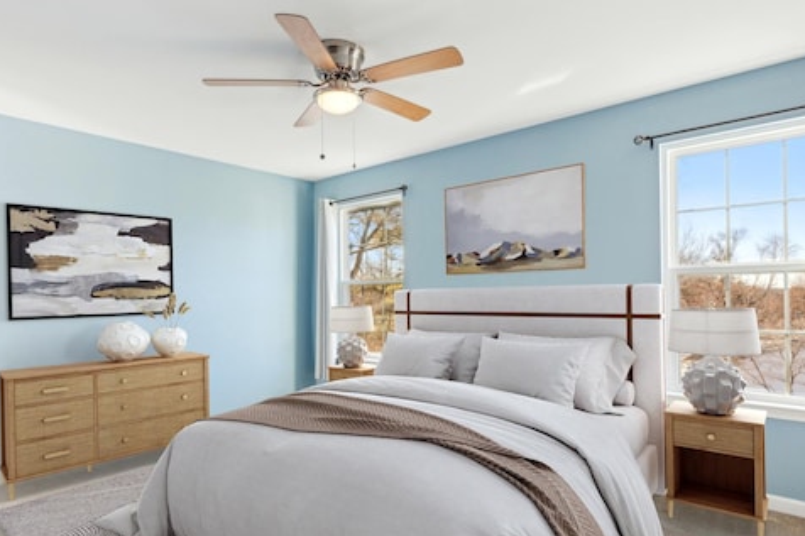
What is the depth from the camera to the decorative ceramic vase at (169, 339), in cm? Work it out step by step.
Opposite edges: (150, 341), (187, 341)
Real size parallel to the image plane ~ 28.9 cm
Size in pixels = 187 - 150 = 37 px
Focal length ~ 500 px
Distance from the camera = focal length * real size / size in pixels = 500 * 28.9 / 37 = 390.5 cm
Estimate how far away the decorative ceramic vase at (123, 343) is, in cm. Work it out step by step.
Opposite edges: (96, 341), (150, 341)
Real size parallel to the image plane ~ 39.6 cm
Size in pixels = 150 - 96 = 54 px
Distance from the camera = focal length * real size / size in pixels = 500 * 39.6 / 54 = 366.7 cm
